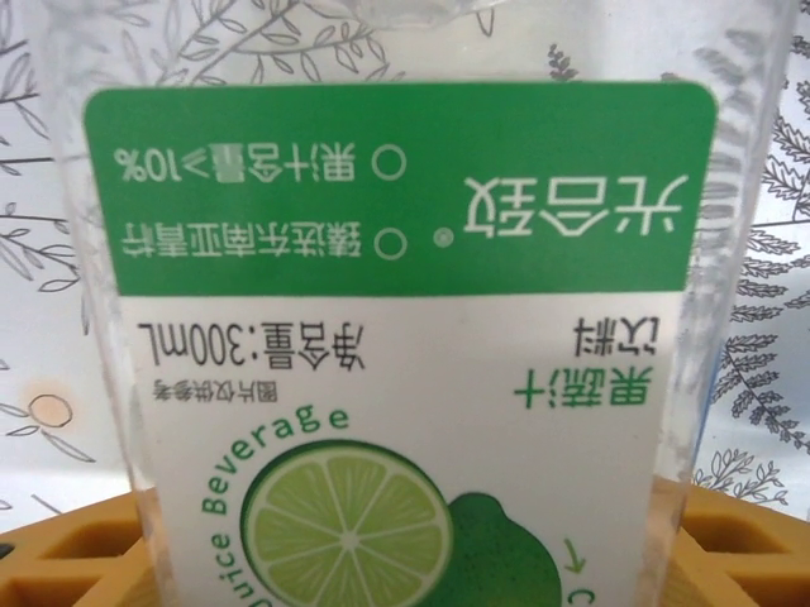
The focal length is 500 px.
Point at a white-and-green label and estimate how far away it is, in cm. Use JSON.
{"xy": [400, 294], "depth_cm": 4.6}
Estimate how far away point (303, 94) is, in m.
0.042
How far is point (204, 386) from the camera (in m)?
0.050
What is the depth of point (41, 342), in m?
0.096
